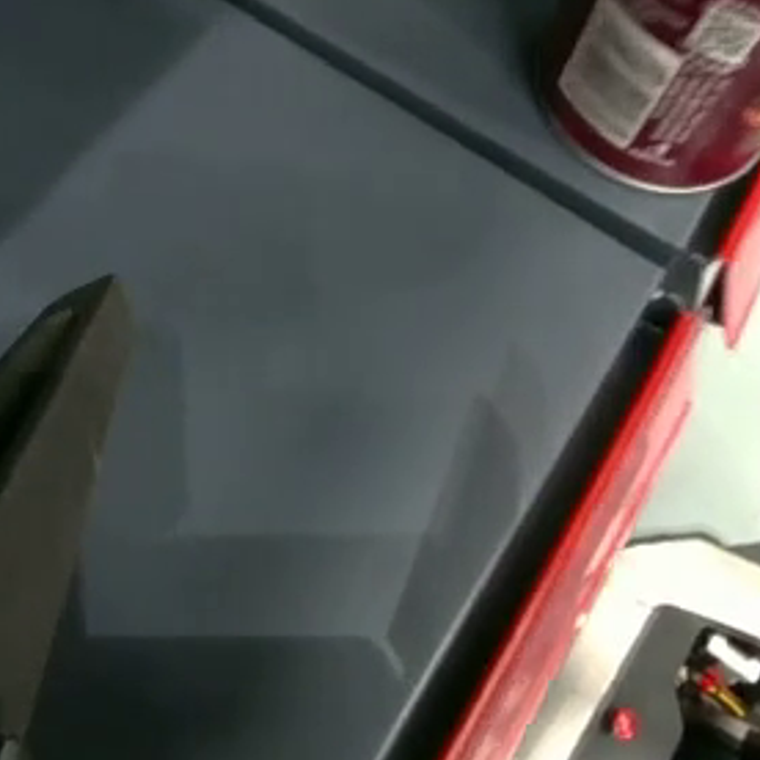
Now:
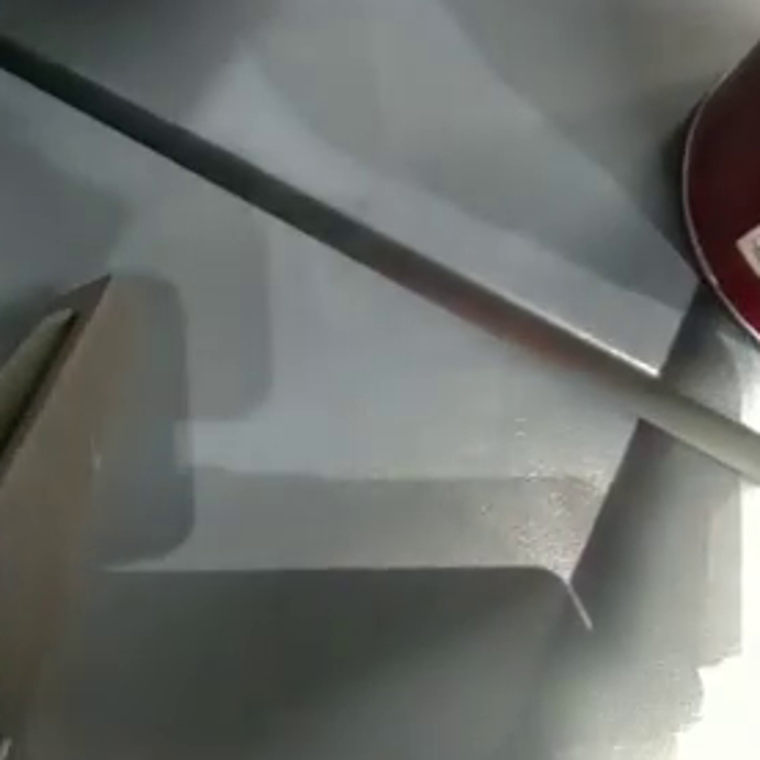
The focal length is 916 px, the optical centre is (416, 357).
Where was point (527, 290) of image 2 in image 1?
[432, 100]
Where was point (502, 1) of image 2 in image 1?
out of view
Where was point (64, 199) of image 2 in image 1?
[162, 18]
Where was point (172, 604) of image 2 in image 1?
[202, 229]
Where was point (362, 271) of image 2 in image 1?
[334, 77]
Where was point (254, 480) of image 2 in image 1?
[258, 173]
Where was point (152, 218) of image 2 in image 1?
[213, 35]
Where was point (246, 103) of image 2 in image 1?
out of view
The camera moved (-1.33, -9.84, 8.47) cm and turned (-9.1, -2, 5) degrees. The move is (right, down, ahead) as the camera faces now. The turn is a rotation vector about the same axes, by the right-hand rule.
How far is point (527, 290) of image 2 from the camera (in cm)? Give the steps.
In image 1: (432, 100)
Lens distortion: small
Corrected for the turn = (432, 100) rotated by (9.1, 2, -5) degrees = (436, -68)
Parallax in y = -68 − 290 = -358 px
Pixels from centre = -68 − 357 = -425 px
Depth = (focal length × move down − pixels from centre × move ahead) / parallax = (916 × (-9.84) − (-425) × 8.47) / (-358) = (-9013.44 − (-3599.75)) / (-358) = -5413.69 / (-358) = 15.1 cm
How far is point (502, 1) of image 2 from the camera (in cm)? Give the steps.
In image 1: out of view, so can't triangulate
Estimated depth ≈ 16.2 cm
